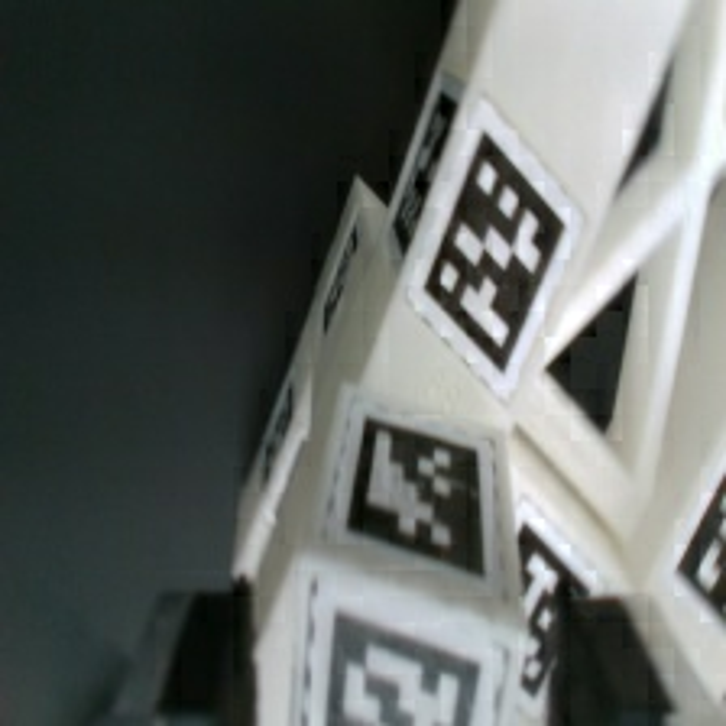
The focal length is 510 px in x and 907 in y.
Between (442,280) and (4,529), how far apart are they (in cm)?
20.4

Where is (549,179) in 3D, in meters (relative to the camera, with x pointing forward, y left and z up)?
(0.099, -0.035, 0.019)

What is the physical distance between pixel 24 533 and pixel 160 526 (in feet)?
0.182

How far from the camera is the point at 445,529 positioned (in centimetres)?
7.9

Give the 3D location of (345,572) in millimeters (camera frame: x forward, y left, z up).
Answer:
(71, 3, -17)

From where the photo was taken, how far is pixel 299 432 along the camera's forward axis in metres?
0.179

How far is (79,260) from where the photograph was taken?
19.2cm

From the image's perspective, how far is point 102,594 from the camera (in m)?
0.219

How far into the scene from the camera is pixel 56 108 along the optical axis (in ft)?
0.596

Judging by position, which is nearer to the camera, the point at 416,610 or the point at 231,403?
the point at 416,610

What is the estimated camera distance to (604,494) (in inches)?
4.88

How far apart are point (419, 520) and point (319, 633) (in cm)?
1.8

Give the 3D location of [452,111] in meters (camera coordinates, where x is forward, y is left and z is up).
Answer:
(0.102, -0.017, 0.027)

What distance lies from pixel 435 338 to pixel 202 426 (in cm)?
13.2

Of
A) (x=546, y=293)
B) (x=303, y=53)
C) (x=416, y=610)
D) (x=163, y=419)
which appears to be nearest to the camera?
(x=416, y=610)

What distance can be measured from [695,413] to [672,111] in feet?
0.128

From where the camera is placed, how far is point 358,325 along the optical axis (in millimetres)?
123

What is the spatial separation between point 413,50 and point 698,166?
10.1 centimetres

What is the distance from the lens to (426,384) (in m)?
0.106

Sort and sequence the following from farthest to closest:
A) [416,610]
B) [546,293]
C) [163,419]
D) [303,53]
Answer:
[163,419]
[303,53]
[546,293]
[416,610]

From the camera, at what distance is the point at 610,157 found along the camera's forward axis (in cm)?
9.9

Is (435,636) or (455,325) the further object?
(455,325)

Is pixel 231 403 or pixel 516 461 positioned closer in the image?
pixel 516 461
